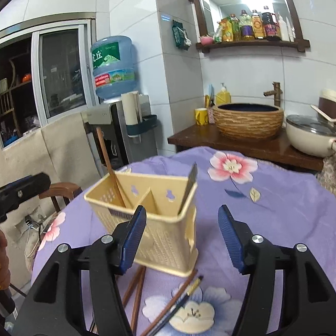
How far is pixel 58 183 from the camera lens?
55.3 centimetres

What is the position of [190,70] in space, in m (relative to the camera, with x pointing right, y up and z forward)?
(0.138, 0.645, 0.909)

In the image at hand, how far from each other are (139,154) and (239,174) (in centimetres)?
66.1

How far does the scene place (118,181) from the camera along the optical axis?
24.8 cm

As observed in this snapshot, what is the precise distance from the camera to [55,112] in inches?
32.17

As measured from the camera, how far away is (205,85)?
40.96 inches

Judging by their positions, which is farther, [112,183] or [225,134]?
[225,134]

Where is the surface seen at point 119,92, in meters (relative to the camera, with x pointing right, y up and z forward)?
(-0.287, 0.430, 0.818)

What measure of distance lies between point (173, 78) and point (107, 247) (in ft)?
3.04

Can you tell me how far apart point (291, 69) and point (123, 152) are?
44.73 inches

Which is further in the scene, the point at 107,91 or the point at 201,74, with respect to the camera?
the point at 201,74

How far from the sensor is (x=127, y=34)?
29.94 inches

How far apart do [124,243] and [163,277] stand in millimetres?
207

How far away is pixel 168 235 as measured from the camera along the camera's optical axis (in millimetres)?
159

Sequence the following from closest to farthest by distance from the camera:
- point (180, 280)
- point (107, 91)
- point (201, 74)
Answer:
point (180, 280), point (107, 91), point (201, 74)

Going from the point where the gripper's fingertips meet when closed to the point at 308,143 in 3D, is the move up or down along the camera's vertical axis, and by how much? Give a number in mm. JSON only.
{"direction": "up", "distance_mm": 129}

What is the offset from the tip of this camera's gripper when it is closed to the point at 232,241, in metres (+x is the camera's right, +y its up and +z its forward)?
(0.023, -0.007, -0.051)

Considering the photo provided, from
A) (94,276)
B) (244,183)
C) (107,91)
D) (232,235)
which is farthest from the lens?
(107,91)

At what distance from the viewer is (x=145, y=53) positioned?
0.76 metres

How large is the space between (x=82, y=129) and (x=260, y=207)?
1.08 metres

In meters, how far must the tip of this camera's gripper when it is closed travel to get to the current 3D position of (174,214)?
0.11

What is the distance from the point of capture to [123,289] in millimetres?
204

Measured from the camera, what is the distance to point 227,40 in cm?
69.6

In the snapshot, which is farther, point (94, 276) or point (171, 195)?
point (171, 195)

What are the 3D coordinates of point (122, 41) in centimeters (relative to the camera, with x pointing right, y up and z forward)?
(-27.9, 71.3, 66.5)

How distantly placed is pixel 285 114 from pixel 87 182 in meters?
1.43

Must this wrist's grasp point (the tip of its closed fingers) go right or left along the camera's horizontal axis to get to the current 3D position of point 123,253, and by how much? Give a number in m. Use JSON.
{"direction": "left", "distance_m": 0.035}
